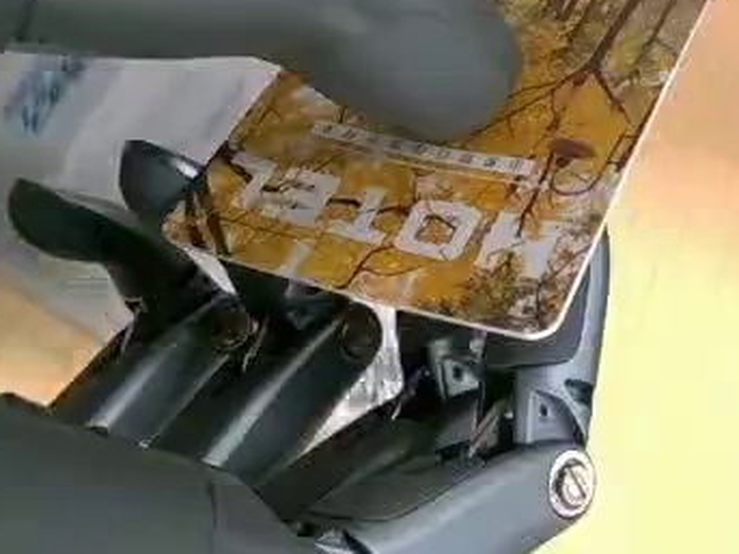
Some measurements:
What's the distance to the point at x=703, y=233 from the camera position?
0.288 metres.

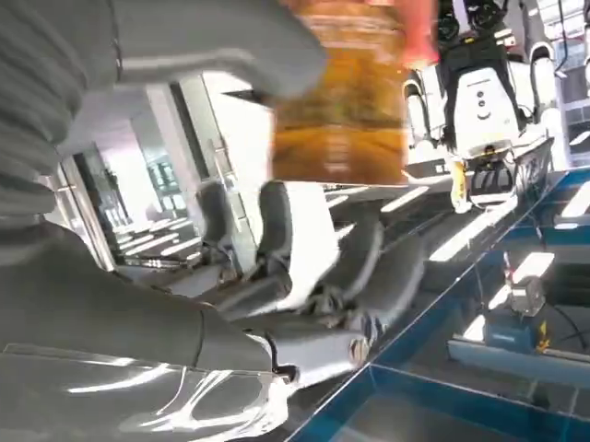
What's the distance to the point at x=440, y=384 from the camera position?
2.083 metres.

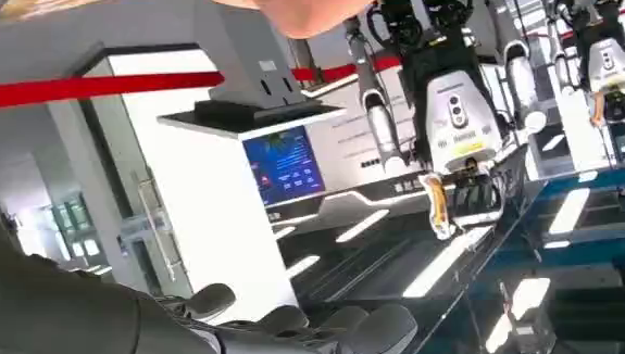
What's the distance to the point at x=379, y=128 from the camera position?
2.015 metres.

